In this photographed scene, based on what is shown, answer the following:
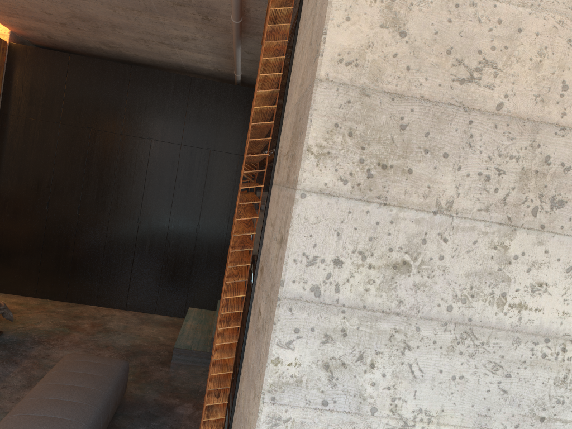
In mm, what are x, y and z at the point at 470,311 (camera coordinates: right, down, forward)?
(352, 185, 944)

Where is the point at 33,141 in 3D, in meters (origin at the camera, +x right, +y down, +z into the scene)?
(-3.05, -0.89, 5.99)

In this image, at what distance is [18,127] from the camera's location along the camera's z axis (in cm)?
597

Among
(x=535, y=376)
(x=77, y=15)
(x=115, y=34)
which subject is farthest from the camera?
(x=115, y=34)

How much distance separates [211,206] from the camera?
20.5 feet

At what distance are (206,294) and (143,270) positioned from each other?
840 millimetres

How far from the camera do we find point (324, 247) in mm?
909

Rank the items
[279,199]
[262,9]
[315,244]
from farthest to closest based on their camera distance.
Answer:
[262,9], [279,199], [315,244]

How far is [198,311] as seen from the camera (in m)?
6.21

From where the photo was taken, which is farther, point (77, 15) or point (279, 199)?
point (77, 15)

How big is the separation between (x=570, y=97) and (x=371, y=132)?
1.27ft

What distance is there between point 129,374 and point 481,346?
407cm

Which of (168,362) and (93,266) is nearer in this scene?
(168,362)

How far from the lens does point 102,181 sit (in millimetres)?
6105

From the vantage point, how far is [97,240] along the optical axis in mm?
6155

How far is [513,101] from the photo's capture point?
0.92 m

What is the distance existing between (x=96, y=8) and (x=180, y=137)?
78.4 inches

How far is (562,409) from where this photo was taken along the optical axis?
0.98 metres

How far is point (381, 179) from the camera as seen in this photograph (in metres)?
0.91

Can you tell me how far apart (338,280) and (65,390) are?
2881 millimetres

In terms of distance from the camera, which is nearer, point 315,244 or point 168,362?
point 315,244

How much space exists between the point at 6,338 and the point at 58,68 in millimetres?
3187

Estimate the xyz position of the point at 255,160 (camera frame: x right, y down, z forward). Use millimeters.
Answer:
(-123, -220, 1998)
